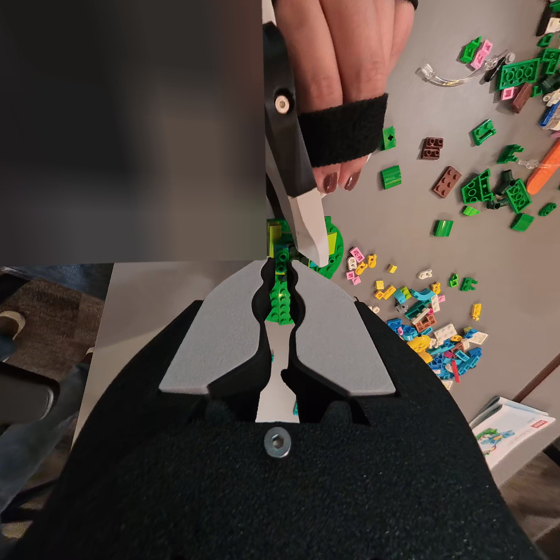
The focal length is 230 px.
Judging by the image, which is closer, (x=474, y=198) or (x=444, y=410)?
(x=444, y=410)

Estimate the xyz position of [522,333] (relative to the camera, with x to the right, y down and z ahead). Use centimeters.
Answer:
(32.7, 7.3, 31.7)

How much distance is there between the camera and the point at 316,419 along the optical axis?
0.318 m

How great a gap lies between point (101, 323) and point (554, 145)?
18.72 inches

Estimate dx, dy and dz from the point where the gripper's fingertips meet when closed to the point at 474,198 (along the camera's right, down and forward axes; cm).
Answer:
(19.0, -6.9, 8.7)

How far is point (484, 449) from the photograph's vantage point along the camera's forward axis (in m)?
0.407

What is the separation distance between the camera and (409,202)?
0.753 feet

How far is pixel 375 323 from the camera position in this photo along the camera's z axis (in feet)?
0.278

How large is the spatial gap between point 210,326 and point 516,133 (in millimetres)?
315

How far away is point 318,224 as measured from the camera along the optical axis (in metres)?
0.127

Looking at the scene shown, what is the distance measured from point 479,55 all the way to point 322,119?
196mm

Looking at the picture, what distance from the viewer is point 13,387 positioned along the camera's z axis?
27.2 centimetres

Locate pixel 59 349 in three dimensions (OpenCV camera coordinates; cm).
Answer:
(-95.9, 30.3, 102.2)

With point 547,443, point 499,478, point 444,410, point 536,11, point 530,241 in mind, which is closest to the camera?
point 444,410

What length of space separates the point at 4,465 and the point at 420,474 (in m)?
1.093

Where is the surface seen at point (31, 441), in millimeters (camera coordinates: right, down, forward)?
(-751, 487, 710)

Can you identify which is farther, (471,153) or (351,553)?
(471,153)

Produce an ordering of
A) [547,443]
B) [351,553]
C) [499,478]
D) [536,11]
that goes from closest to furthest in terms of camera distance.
1. [351,553]
2. [536,11]
3. [547,443]
4. [499,478]

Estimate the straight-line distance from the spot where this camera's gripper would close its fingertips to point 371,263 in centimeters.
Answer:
13.9

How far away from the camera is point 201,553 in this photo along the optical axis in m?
0.036

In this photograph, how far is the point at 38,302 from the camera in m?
0.938

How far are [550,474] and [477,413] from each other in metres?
2.971

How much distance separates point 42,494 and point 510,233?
206.6cm

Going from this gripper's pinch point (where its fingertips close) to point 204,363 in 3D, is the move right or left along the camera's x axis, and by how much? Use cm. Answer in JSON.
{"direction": "left", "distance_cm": 2.3}

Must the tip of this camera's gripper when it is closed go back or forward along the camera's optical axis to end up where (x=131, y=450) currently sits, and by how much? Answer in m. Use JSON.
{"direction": "back", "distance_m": 0.092}

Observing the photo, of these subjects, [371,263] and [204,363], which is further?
[371,263]

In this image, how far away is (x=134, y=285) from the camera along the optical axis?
0.228 m
